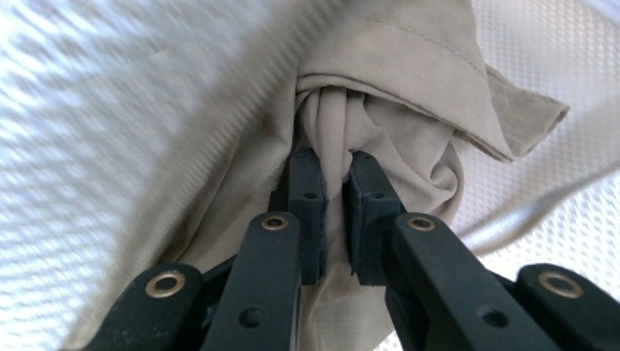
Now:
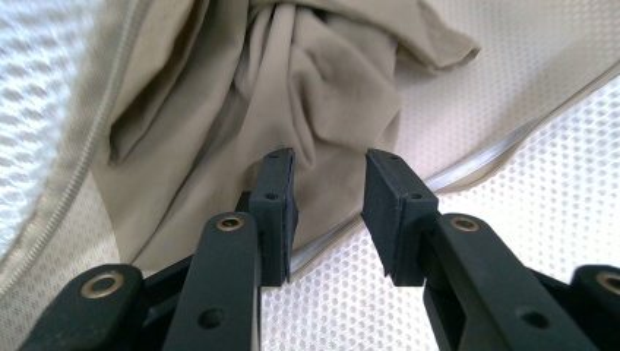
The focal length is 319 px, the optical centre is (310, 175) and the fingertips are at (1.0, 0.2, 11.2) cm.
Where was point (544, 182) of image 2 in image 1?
[574, 253]
